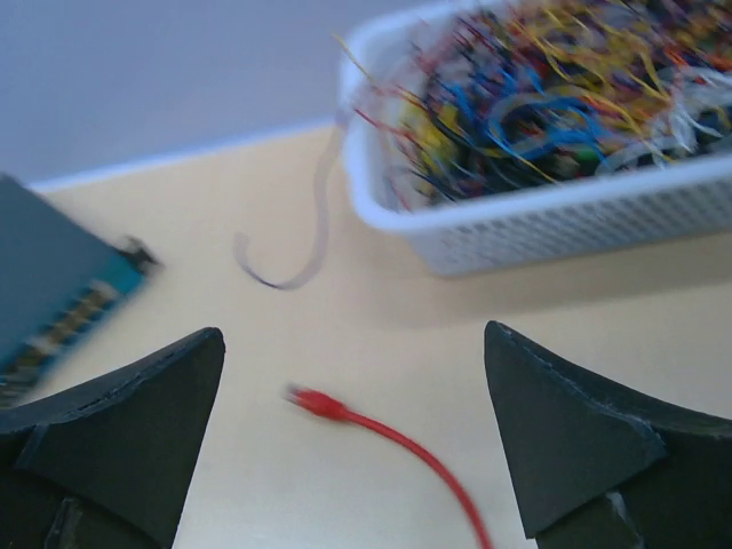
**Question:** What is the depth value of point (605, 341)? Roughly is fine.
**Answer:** 293 millimetres

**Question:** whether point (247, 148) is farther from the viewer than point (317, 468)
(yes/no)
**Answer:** yes

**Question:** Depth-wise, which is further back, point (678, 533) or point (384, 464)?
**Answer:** point (384, 464)

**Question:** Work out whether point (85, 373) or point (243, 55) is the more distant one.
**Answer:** point (243, 55)

